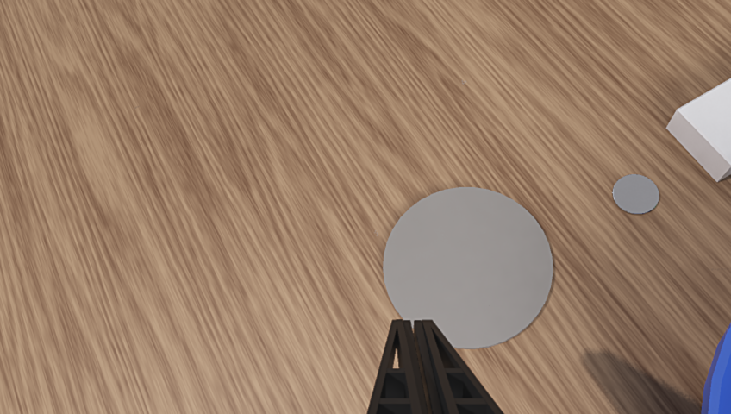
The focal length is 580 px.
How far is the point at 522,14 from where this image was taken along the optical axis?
14.21 inches

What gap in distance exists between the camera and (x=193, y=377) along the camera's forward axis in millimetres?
309

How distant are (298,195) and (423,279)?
9.0 centimetres

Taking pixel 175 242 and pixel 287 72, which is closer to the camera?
pixel 175 242

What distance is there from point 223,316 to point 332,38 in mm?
189

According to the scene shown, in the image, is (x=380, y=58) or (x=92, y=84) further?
(x=92, y=84)

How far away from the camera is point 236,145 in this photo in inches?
14.19

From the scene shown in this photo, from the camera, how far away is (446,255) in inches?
12.05

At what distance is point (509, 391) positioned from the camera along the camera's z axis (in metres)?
0.28

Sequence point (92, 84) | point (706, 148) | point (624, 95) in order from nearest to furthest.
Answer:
1. point (706, 148)
2. point (624, 95)
3. point (92, 84)

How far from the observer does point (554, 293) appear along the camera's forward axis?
0.961 feet

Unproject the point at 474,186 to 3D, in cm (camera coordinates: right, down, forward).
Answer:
(6.0, -1.1, 32.2)

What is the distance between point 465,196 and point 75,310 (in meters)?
0.23

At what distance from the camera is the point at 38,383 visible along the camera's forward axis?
323 mm

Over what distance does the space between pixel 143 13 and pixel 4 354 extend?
0.24 m

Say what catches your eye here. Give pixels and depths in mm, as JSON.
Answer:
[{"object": "coin", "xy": [635, 194], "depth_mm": 303}, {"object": "coaster", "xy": [469, 266], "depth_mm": 302}]

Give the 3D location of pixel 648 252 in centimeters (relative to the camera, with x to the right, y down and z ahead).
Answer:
(14.2, 2.3, 29.3)

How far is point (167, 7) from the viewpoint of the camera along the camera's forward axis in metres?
0.42
